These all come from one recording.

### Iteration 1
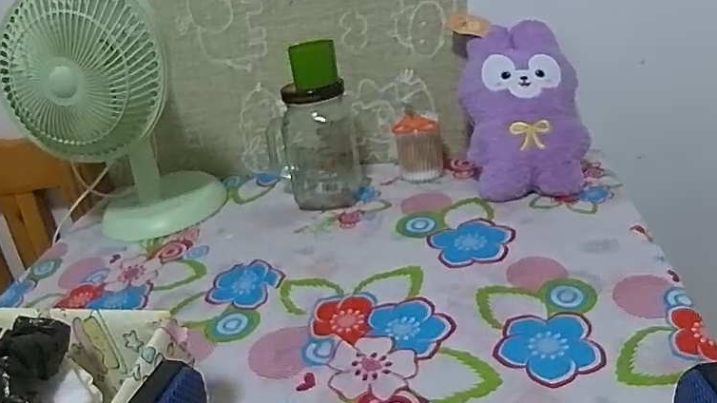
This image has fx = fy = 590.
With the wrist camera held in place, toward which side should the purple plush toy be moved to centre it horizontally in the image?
left


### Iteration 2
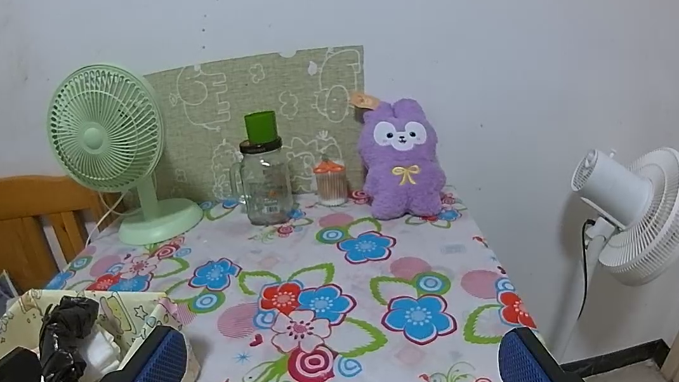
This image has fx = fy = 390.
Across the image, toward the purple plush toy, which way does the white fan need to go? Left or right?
left

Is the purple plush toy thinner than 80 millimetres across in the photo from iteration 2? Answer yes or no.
No

